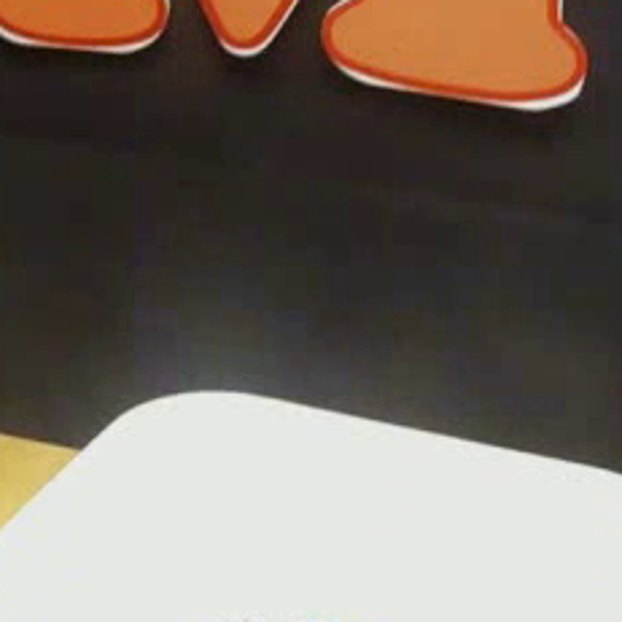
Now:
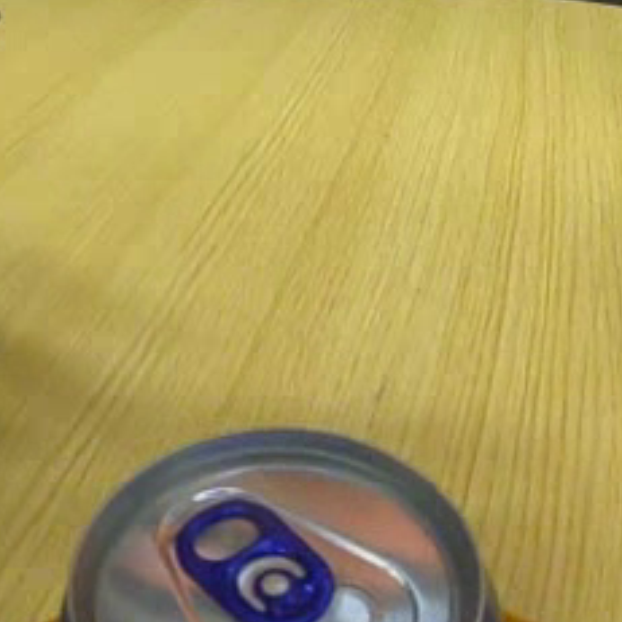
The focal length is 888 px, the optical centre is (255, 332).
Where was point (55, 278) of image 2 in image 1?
out of view
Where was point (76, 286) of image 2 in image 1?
out of view
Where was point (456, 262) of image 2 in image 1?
out of view
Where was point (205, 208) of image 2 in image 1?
out of view
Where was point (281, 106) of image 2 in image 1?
out of view
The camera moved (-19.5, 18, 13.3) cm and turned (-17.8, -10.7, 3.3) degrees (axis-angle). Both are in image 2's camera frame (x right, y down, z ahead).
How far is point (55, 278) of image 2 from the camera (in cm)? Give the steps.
Same point in image 1: out of view, so can't triangulate
Estimated depth ≈ 32.2 cm
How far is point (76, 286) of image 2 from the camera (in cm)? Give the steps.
Same point in image 1: out of view, so can't triangulate
Estimated depth ≈ 31.8 cm
